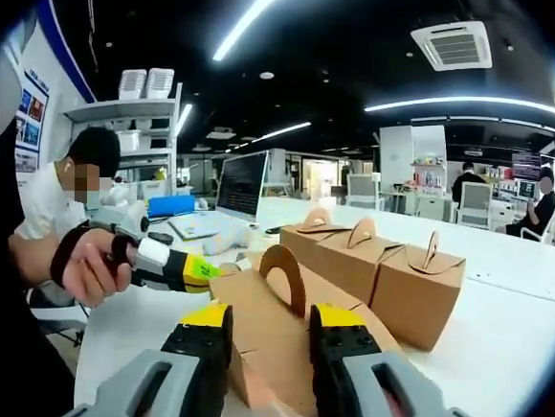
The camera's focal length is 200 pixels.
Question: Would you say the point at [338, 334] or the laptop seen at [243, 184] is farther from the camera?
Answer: The laptop seen at [243, 184].

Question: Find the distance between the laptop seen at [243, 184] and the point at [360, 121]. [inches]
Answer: Approximately 185.2 in.

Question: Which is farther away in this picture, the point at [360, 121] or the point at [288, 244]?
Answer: The point at [360, 121].

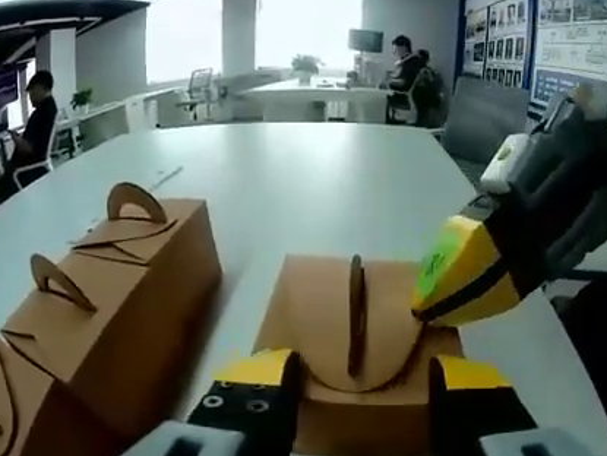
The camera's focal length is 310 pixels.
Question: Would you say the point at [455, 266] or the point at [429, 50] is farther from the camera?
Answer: The point at [429, 50].

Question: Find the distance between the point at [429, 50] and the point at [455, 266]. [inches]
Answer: Approximately 173.4 in.

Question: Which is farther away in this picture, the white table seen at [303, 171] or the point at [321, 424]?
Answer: The white table seen at [303, 171].

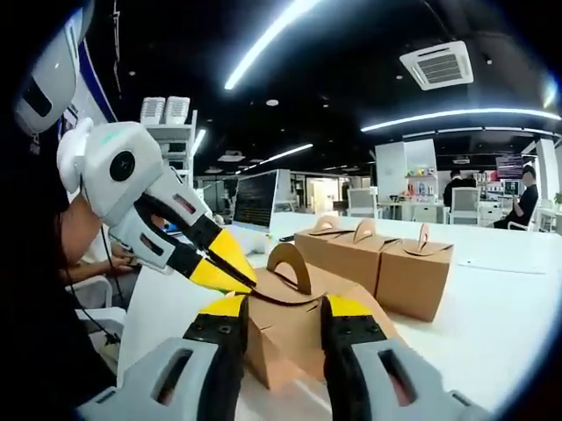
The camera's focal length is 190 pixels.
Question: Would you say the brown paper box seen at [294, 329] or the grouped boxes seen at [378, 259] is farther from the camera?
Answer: The grouped boxes.

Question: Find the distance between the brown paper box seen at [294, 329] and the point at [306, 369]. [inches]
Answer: Approximately 1.1 in.

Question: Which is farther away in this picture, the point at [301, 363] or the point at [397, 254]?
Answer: The point at [397, 254].

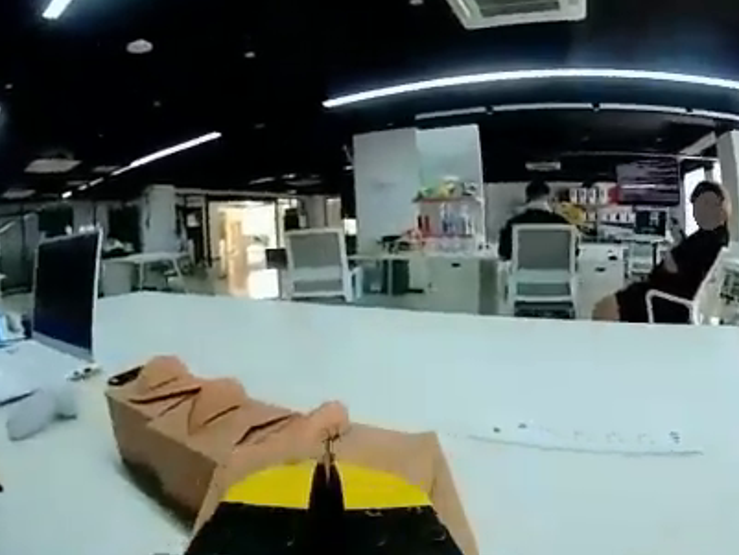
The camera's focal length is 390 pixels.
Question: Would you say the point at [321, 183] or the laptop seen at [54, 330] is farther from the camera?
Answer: The point at [321, 183].

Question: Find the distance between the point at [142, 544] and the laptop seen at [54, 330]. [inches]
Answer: Approximately 25.2 in.

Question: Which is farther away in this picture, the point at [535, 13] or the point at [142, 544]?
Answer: The point at [535, 13].

